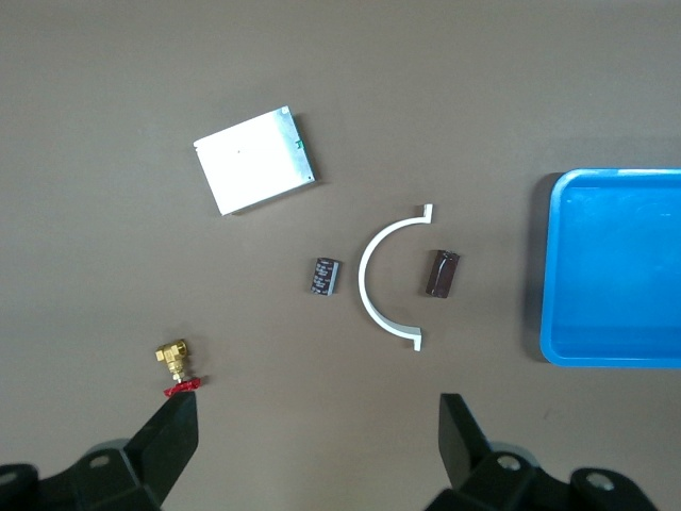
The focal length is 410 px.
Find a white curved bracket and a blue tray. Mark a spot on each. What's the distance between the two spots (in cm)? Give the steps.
White curved bracket: pixel (410, 332), depth: about 56.6 cm
Blue tray: pixel (611, 314), depth: about 57.2 cm
Gap across the image: about 28.4 cm
Depth gap = 57.2 - 56.6 = 0.6 cm
Distance = sqrt(gap across the image^2 + depth gap^2) = sqrt(28.4^2 + 0.6^2) = 28.4 cm
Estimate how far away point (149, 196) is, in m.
0.572
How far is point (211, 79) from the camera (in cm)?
54.7
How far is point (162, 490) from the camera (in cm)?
12.1
